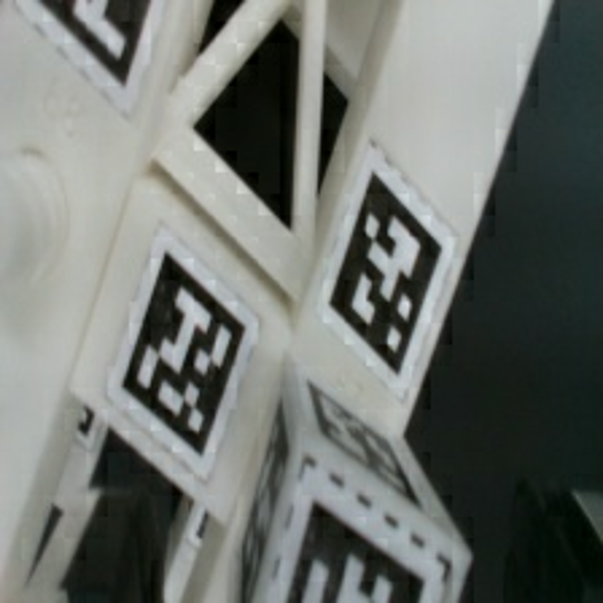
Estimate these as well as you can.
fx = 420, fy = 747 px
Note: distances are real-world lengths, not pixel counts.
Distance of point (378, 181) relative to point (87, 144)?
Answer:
6.5 centimeters
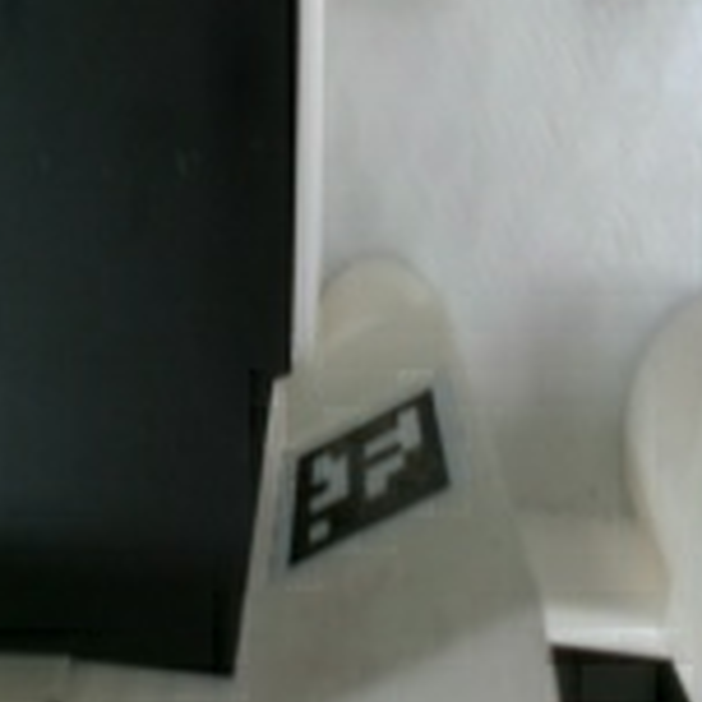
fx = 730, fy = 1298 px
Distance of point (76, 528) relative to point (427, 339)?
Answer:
8.6 centimeters
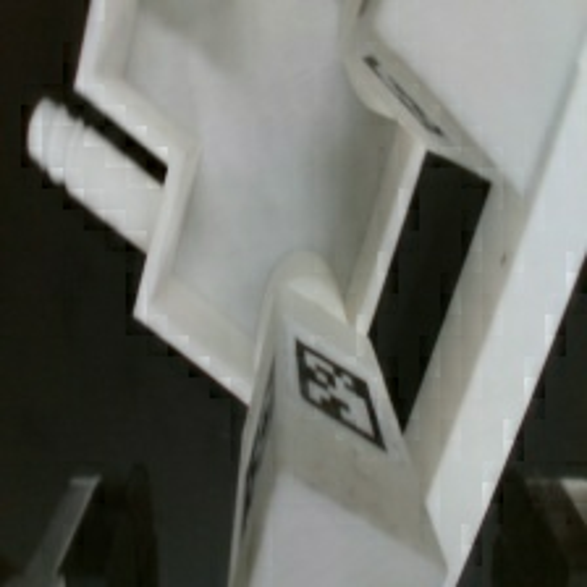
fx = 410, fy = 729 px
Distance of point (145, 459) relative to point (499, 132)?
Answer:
15.3 centimeters
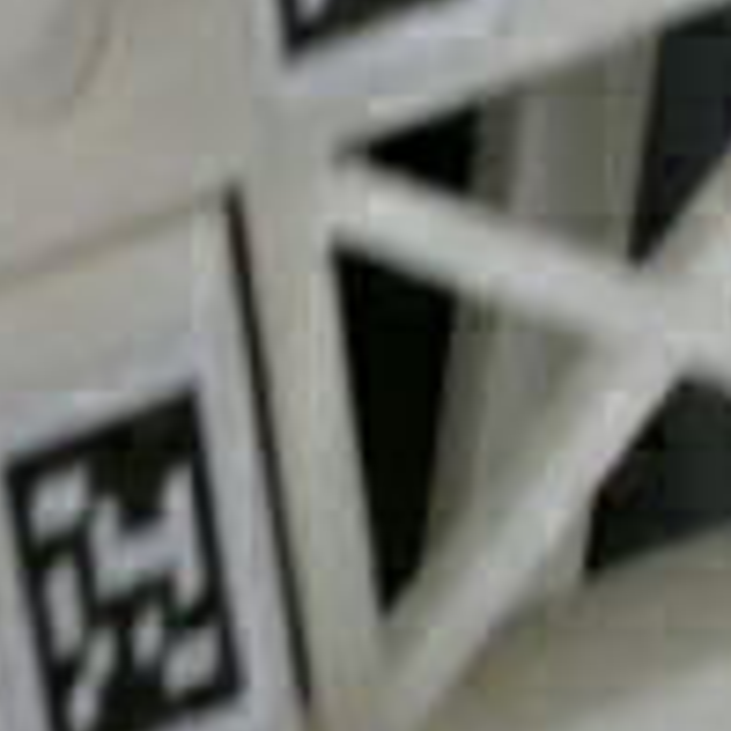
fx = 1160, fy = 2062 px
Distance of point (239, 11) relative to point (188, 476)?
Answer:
2.6 centimeters
